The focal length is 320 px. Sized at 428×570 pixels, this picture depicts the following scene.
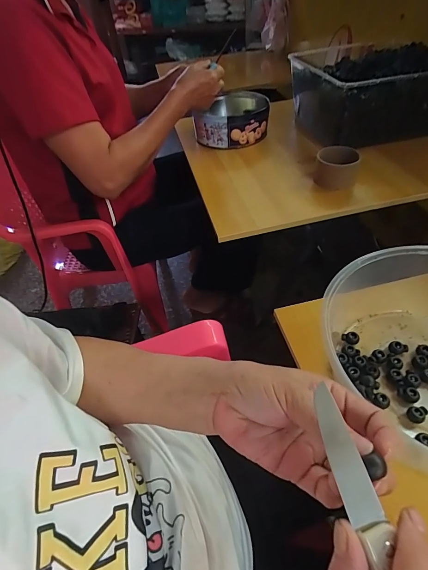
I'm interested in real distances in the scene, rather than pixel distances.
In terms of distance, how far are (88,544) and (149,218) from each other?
73.2 cm

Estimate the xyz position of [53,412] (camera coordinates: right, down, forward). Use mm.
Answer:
(-101, 80, 199)

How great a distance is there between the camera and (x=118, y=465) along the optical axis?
21.7 centimetres

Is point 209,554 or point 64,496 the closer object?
point 64,496

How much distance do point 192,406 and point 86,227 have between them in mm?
579

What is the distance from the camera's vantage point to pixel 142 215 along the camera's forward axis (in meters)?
0.82

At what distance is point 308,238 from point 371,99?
0.36m

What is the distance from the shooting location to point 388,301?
41.2 centimetres

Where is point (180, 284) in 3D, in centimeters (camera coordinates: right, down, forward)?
(-13.8, -0.3, 130.4)

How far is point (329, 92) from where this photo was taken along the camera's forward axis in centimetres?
74.7

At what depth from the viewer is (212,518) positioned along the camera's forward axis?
0.997 ft

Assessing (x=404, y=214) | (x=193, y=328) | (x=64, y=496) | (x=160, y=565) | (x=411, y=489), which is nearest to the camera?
(x=64, y=496)

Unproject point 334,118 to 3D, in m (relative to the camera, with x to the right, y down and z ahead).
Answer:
(0.272, -0.375, 0.716)

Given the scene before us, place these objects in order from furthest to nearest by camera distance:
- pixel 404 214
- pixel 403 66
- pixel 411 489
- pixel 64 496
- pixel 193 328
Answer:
1. pixel 404 214
2. pixel 403 66
3. pixel 193 328
4. pixel 411 489
5. pixel 64 496

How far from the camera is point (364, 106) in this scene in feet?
2.21

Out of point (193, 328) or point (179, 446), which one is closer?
point (179, 446)

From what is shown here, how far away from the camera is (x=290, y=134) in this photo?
2.953ft

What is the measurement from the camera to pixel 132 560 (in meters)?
0.20

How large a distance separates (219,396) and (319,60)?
3.361ft

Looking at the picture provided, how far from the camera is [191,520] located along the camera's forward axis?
0.949 feet

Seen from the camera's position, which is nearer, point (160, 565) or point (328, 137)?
point (160, 565)

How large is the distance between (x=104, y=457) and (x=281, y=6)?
205.1cm

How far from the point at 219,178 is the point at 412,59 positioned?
0.49 m
